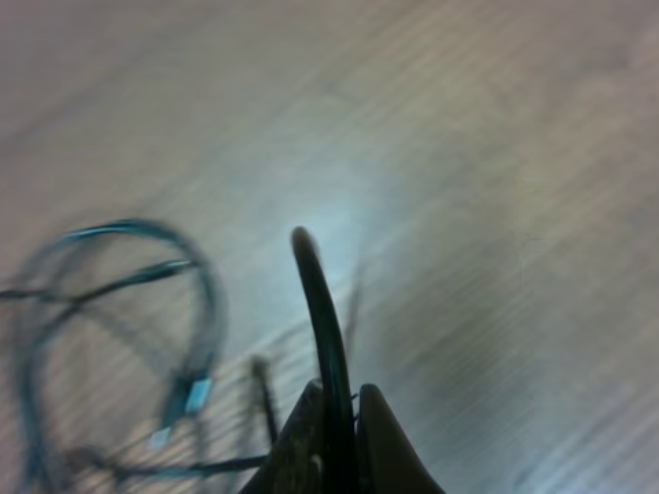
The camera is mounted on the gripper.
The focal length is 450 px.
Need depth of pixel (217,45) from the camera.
29.9 centimetres
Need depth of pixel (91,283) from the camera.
29.3 centimetres
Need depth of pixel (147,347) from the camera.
28.7 centimetres
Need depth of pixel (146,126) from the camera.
29.9 centimetres
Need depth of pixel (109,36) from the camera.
30.6 centimetres
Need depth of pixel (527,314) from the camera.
26.9 centimetres
